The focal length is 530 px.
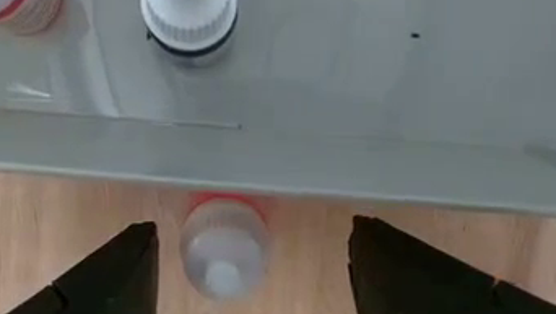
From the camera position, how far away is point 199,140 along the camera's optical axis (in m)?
0.111

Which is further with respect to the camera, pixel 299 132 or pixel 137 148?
pixel 299 132

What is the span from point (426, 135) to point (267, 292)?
0.178ft

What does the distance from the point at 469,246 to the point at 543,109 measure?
0.037m

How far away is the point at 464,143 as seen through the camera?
0.132m

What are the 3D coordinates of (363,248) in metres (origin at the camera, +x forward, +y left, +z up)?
(0.101, -0.015, -0.017)

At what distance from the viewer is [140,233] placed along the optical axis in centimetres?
9.5

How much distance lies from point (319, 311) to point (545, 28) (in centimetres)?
8.6

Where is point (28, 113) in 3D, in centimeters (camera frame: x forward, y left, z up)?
(12.0, 6.1, 1.1)

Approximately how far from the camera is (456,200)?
7.7 cm

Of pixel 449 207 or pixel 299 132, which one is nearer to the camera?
pixel 449 207

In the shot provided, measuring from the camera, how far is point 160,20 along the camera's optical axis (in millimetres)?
85

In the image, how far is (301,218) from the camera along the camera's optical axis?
0.132 m

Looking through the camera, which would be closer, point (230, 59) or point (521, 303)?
point (521, 303)

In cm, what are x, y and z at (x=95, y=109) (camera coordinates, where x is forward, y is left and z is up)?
(12.4, 4.5, 1.2)

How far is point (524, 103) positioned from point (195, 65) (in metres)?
0.078

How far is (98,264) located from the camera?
0.262ft

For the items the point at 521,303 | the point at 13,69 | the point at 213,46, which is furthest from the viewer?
the point at 13,69

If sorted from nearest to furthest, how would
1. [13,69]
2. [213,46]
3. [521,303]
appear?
[521,303] < [213,46] < [13,69]

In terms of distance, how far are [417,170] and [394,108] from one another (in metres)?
0.034

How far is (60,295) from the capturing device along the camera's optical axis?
0.068 m

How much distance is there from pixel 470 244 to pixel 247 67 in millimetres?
69

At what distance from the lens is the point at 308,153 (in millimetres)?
111
